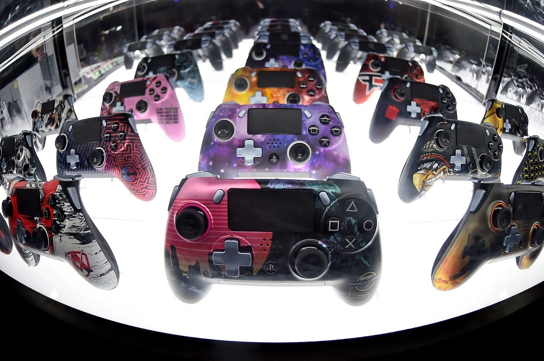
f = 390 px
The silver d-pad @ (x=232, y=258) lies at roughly 30 centimeters from the camera.
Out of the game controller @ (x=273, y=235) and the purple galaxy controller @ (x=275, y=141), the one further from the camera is the purple galaxy controller.
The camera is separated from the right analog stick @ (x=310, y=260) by 30 centimeters.
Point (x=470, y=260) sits 33 centimeters from the camera.
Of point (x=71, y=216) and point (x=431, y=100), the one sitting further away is point (x=431, y=100).
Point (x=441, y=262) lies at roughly 33 centimeters from the camera.
